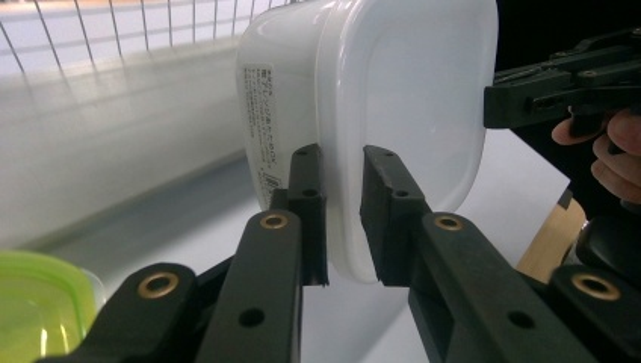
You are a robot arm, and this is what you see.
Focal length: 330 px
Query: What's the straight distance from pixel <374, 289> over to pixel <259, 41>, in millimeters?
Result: 209 mm
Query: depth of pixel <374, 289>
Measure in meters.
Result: 0.268 m.
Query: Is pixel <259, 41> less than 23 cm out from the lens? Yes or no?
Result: Yes.
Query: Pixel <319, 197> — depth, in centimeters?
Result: About 8.1 cm.
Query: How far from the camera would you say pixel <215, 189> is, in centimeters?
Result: Around 27.7 cm.
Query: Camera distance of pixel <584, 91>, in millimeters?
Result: Looks like 168 mm.
